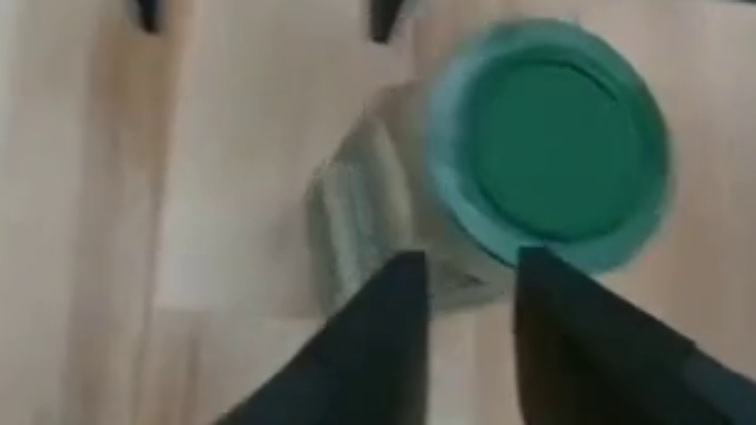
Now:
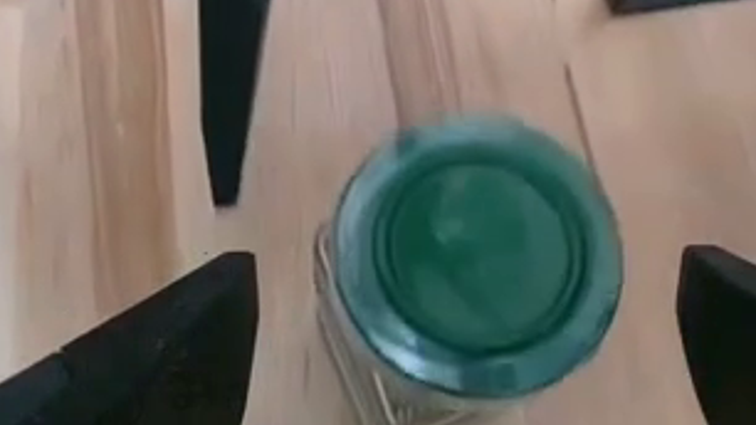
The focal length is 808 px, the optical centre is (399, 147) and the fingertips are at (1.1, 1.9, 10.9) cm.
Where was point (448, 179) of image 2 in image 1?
[542, 75]
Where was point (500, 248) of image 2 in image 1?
[578, 149]
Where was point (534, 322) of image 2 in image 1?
[590, 222]
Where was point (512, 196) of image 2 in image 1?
[598, 107]
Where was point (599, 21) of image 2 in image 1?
out of view
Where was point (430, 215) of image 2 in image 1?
[520, 103]
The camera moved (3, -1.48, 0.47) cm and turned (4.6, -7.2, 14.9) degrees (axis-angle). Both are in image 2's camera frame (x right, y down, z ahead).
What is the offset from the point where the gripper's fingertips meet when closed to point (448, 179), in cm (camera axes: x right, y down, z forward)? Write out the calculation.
In image 1: (542, 75)
Lens distortion: small
Corrected for the turn = (542, 75) rotated by (-4.6, 7.2, -14.9) degrees = (632, 90)
Parallax in x = 632 - 448 = 184 px
Pixels from centre = 632 - 399 = 233 px
Depth = (focal length * move right - pixels from centre * move ahead) / parallax = (808 * 3 - 233 * 0.47) / 184 = (2424 - 109.51) / 184 = 2314.49 / 184 = 12.6 cm
Right of the camera = (x - centre x) * depth / focal length = (448 - 399) * 12.6 / 808 = 0.8 cm
Down from the camera = (y - centre y) * depth / focal length = (179 - 147) * 12.6 / 808 = 0.5 cm
Offset = (right, down, depth) - fingertips = (0.8, 0.5, 12.6) - (1.1, 1.9, 10.9) = (-0.3, -1.4, 1.7) cm
Would closing now pinch that exact spot? no
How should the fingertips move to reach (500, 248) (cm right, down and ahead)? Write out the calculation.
In image 1: (578, 149)
Lens distortion: small
Corrected for the turn = (578, 149) rotated by (-4.6, 7.2, -14.9) degrees = (690, 153)
Parallax in x = 690 - 500 = 190 px
Pixels from centre = 690 - 399 = 291 px
Depth = (focal length * move right - pixels from centre * move ahead) / parallax = (808 * 3 - 291 * 0.47) / 190 = (2424 - 136.77) / 190 = 2287.23 / 190 = 12.0 cm
Right of the camera = (x - centre x) * depth / focal length = (500 - 399) * 12.0 / 808 = 1.5 cm
Down from the camera = (y - centre y) * depth / focal length = (248 - 147) * 12.0 / 808 = 1.5 cm
Offset = (right, down, depth) - fingertips = (1.5, 1.5, 12.0) - (1.1, 1.9, 10.9) = (0.4, -0.4, 1.1) cm
Would closing now pinch that exact spot? maybe
